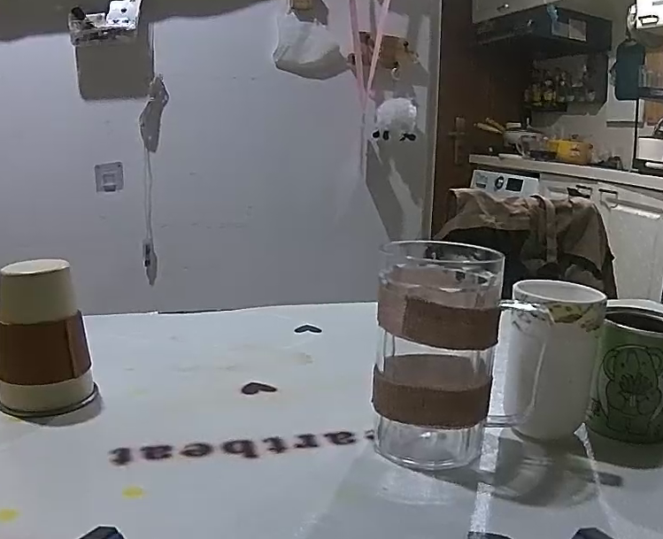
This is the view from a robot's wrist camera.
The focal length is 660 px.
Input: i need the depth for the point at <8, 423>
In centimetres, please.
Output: 41.8 cm or so.
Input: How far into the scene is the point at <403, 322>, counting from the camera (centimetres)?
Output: 36.6 cm, roughly.
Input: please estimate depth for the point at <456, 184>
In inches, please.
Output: About 139.3 in.
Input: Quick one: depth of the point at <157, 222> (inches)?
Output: 49.5 in or so.
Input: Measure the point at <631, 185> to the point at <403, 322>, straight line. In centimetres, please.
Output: 211.8 cm
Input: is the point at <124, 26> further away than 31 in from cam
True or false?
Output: true
